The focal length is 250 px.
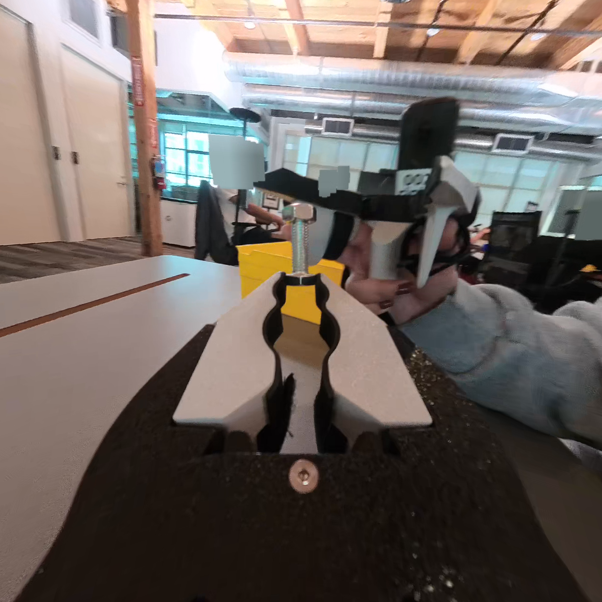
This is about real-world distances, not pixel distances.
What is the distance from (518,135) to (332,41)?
3947mm

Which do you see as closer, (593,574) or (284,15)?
(593,574)

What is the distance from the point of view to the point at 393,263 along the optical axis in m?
0.198

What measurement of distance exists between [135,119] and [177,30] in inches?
79.54

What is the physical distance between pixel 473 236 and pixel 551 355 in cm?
403.2

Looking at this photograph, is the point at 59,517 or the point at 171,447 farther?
the point at 59,517

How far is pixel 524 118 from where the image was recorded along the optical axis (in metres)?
3.898

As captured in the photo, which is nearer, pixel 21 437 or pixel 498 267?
pixel 21 437

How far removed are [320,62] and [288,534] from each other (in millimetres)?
5200

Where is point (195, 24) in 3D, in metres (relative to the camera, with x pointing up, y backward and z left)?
(3.992, -3.652, 1.530)

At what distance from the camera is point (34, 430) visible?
17.9cm

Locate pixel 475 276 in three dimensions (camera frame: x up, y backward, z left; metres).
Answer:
(0.282, -2.893, -1.999)

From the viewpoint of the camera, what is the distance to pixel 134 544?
41 millimetres

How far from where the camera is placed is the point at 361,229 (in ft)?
0.705

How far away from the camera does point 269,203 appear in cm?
297.4

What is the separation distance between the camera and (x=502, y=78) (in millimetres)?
3392

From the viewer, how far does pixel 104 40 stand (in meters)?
3.520

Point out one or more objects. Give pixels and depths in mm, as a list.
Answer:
- grey sleeve (521, 358): 233 mm
